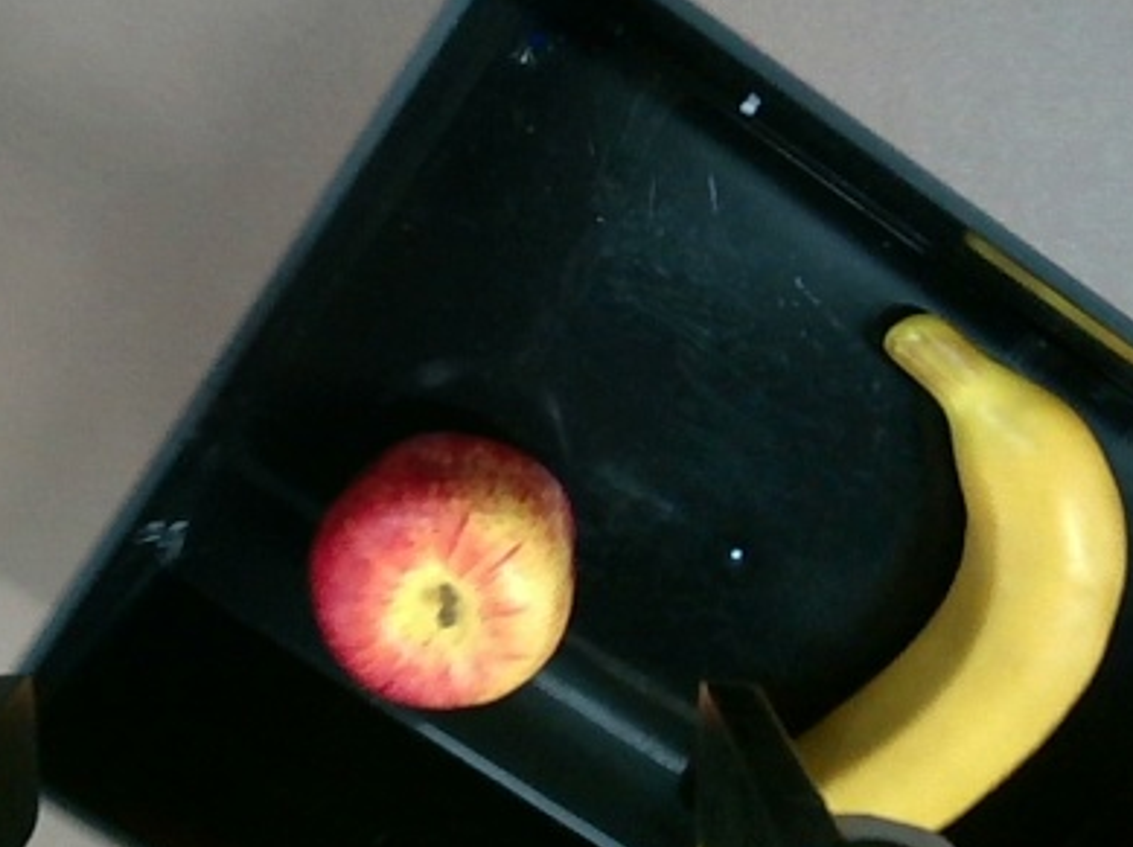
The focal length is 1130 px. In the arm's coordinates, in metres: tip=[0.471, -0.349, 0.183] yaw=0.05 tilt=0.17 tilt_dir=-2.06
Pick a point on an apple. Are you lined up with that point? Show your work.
Apple: at (444, 551)
Where the gripper would land: (457, 375)
Offset right in the picture ≈ 0.001 m
Offset up in the picture ≈ -0.026 m
Picture right, in the arm's axes = (cos(yaw), sin(yaw)) = (cos(0.05), sin(0.05)) = (0.999, 0.050)
Picture up, in the arm's axes = (-sin(yaw), cos(yaw)) = (-0.050, 0.999)
Move = offset right · picture right + offset up · picture up = 0.001 · (0.999, 0.050) + (-0.026) · (-0.050, 0.999) = (0.002, -0.026) m
Goal = tip + move = (0.471, -0.349) + (0.002, -0.026) = (0.473, -0.375) m
Distance to move = √(0.002² + (-0.026)²) = 0.026 m
Lined up (within 0.02 m)? 0.026 ≥ 0.02, so no
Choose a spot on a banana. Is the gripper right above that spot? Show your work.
Banana: at (962, 708)
Where the gripper would land: (457, 375)
Offset right in the picture ≈ 0.143 m
Offset up in the picture ≈ -0.084 m
Picture right, in the arm's axes = (cos(yaw), sin(yaw)) = (cos(0.05), sin(0.05)) = (0.999, 0.050)
Picture up, in the arm's axes = (-sin(yaw), cos(yaw)) = (-0.050, 0.999)
Move = offset right · picture right + offset up · picture up = 0.143 · (0.999, 0.050) + (-0.084) · (-0.050, 0.999) = (0.147, -0.077) m
Goal = tip + move = (0.471, -0.349) + (0.147, -0.077) = (0.618, -0.426) m
Distance to move = √(0.147² + (-0.077)²) = 0.166 m
Lined up (within 0.02 m)? 0.166 ≥ 0.02, so no
